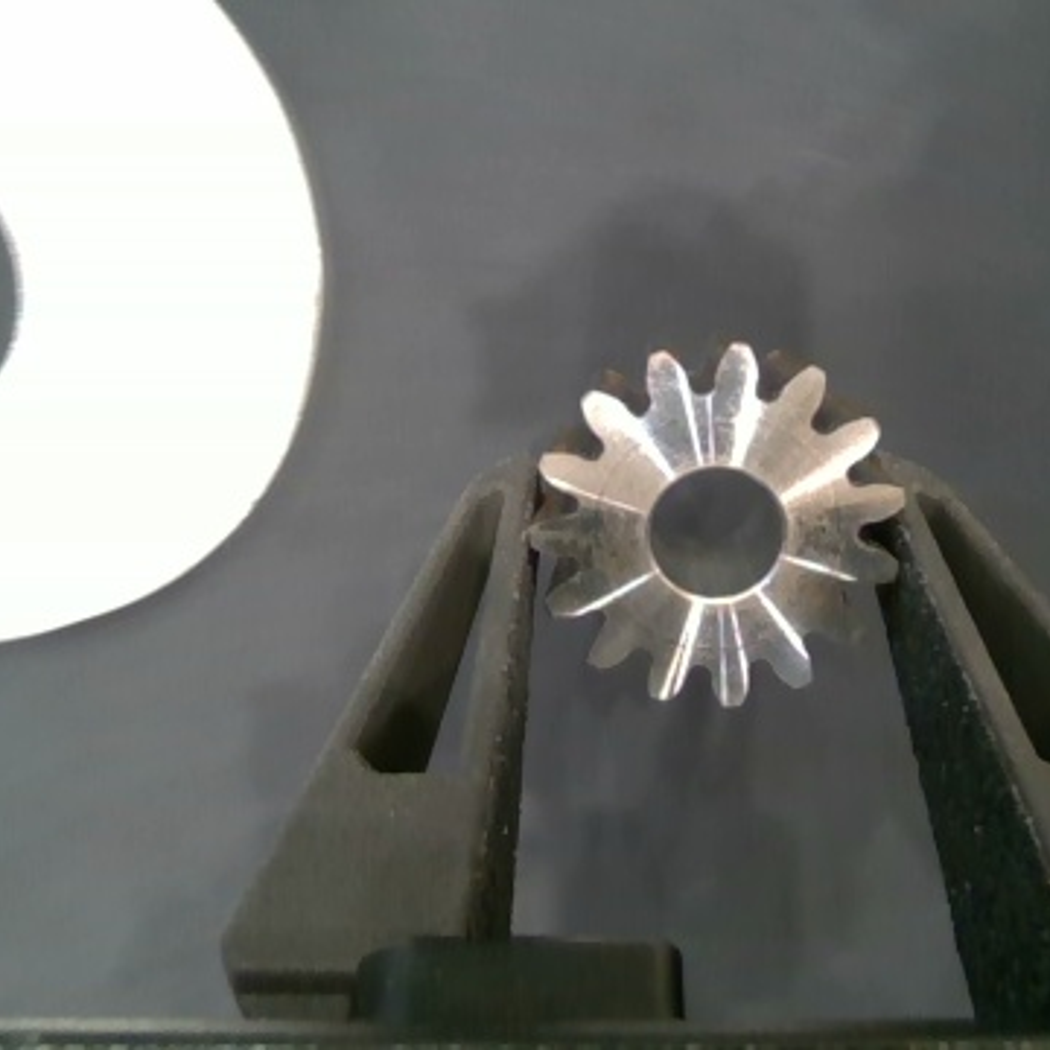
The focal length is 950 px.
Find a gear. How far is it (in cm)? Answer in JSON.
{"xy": [721, 436], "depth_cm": 10.5}
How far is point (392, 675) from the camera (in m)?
0.085
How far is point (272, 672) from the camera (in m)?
0.191
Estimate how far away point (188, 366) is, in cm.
17.0
